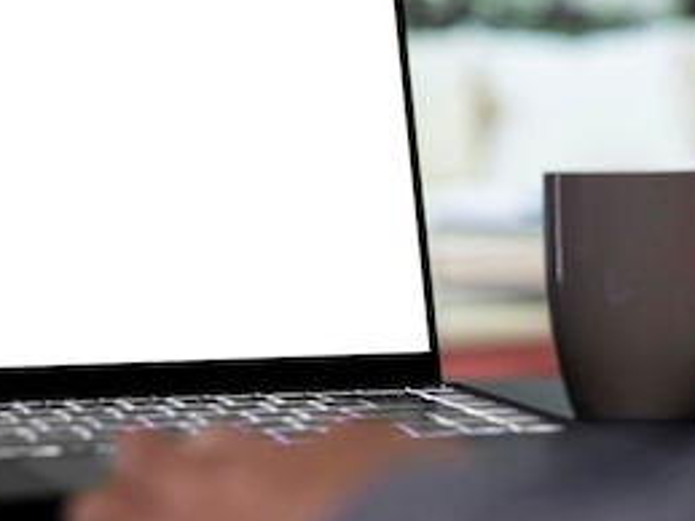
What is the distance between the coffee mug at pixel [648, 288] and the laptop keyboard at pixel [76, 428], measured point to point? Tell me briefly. About 0.31 metres, straight-line.
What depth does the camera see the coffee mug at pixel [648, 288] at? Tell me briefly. Close to 1.58 metres.
